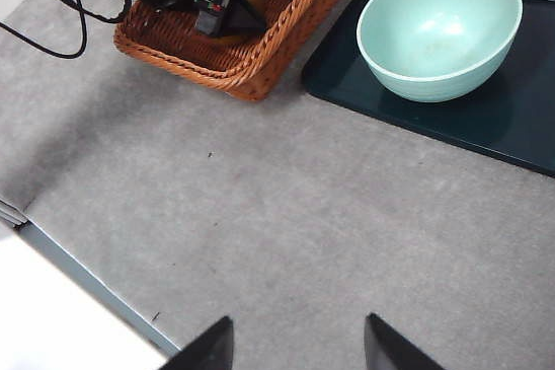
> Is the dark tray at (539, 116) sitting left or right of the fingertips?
right
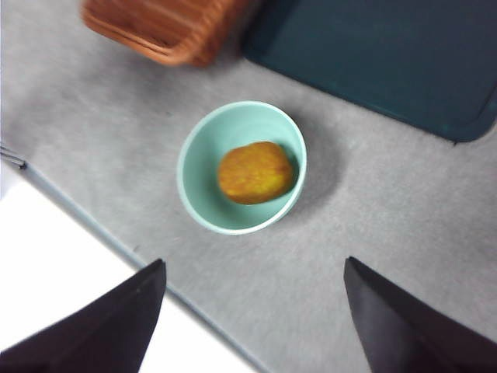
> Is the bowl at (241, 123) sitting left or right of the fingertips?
left
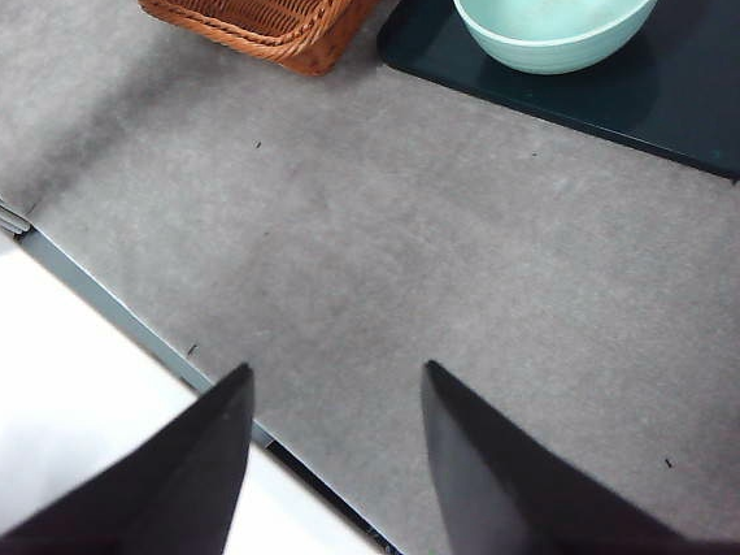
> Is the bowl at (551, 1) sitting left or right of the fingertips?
right
